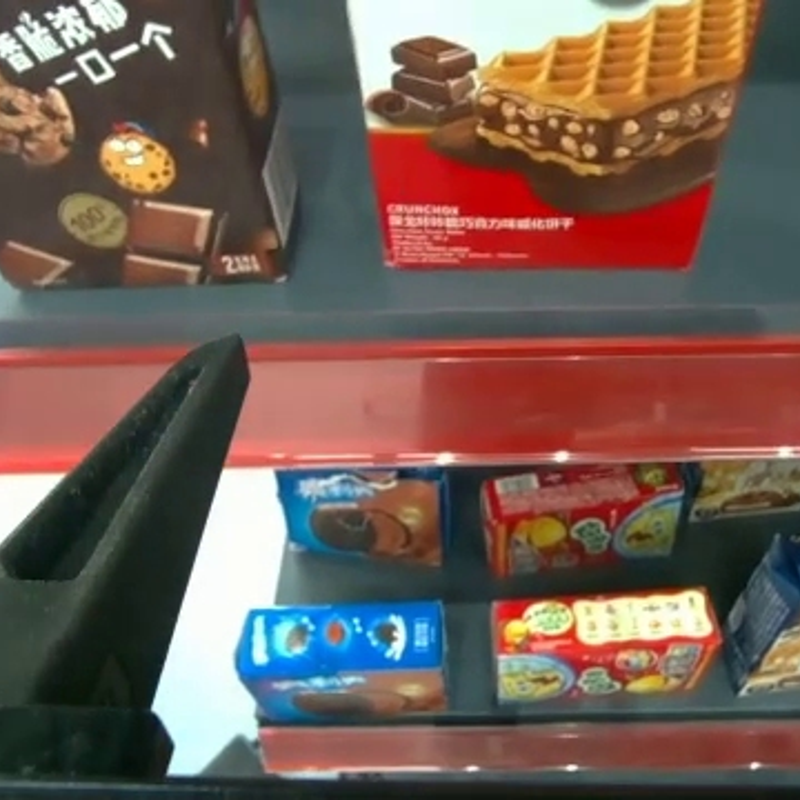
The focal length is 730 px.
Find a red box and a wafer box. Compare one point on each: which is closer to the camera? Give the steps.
Red box: at (572, 518), depth ≈ 52.3 cm
Wafer box: at (552, 103), depth ≈ 17.5 cm
Depths: 17.5 < 52.3
Answer: wafer box
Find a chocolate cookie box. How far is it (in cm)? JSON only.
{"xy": [83, 110], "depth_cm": 17.2}
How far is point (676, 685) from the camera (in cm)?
48.7
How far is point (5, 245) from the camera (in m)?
0.202
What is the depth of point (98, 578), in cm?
7.9
